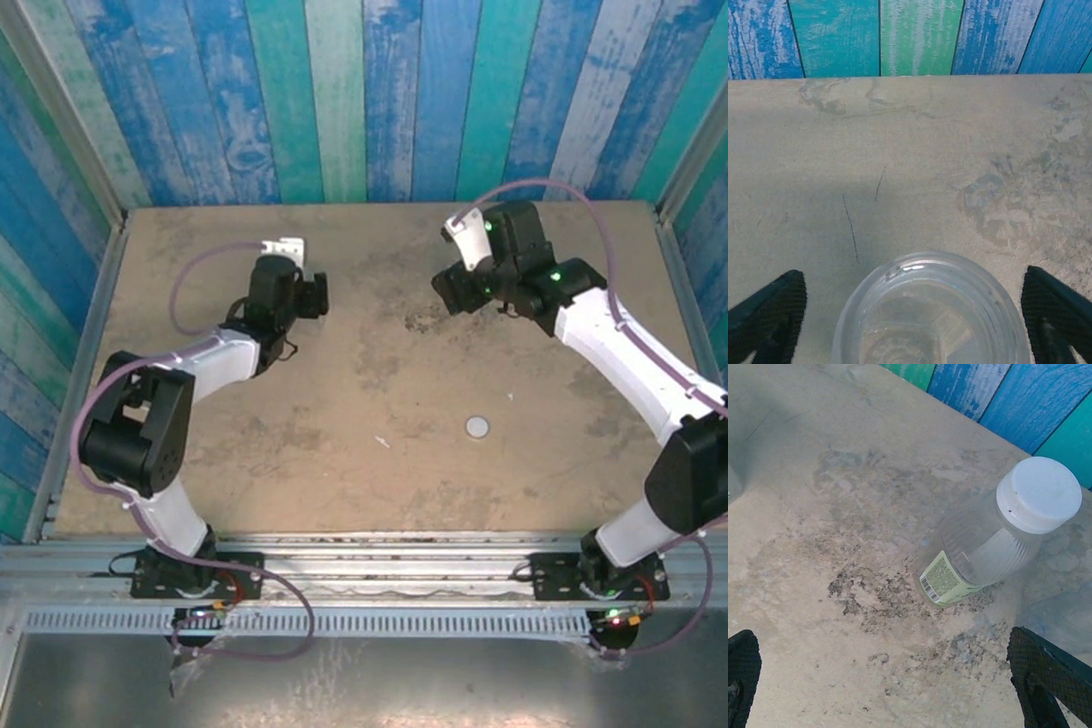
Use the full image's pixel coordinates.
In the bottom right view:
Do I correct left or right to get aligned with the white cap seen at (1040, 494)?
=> right
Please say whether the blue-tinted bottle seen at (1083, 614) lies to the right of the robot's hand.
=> yes
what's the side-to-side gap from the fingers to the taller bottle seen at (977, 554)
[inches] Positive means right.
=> 2.5
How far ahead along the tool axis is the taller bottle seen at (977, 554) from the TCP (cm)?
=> 10.2
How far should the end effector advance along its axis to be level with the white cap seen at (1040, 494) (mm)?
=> 76
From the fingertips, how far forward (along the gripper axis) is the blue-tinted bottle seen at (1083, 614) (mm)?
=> 113
